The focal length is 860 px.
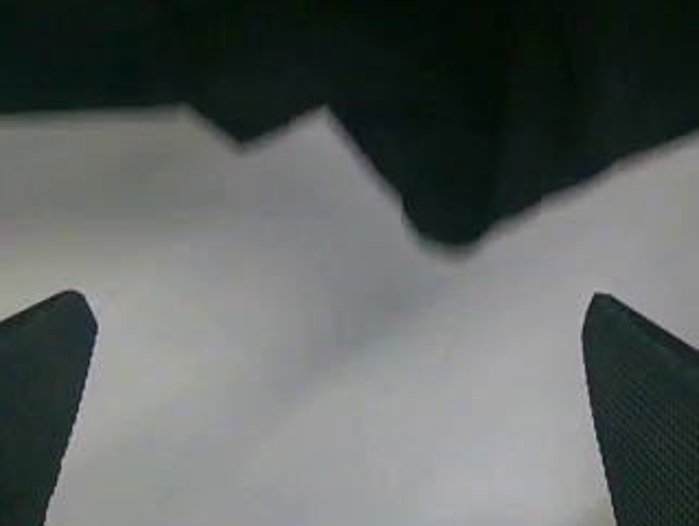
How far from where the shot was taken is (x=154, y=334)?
0.459m

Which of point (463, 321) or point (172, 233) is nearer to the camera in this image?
point (172, 233)

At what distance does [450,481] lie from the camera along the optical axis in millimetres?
509

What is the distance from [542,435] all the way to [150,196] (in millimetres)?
285

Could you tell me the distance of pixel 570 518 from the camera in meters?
0.538

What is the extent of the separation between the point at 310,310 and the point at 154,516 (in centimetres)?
14.6

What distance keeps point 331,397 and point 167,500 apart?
0.110 metres

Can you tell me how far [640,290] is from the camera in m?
0.649

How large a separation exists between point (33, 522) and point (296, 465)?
34.3cm

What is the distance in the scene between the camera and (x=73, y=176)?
1.548ft

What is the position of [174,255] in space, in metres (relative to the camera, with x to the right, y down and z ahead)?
(-0.097, -0.005, 0.482)

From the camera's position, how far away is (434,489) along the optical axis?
0.501 meters

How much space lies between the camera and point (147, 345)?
0.455 meters

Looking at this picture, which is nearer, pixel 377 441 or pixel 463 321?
pixel 377 441

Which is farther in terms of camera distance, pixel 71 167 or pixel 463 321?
pixel 463 321

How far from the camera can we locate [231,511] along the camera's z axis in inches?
17.40

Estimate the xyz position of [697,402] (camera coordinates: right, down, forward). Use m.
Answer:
(0.041, 0.016, 0.102)

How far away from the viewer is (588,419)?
1.887ft

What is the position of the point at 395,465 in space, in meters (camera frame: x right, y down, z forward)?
(0.026, 0.115, 0.496)

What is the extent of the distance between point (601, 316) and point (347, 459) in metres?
0.357

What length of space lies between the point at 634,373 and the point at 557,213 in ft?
1.740
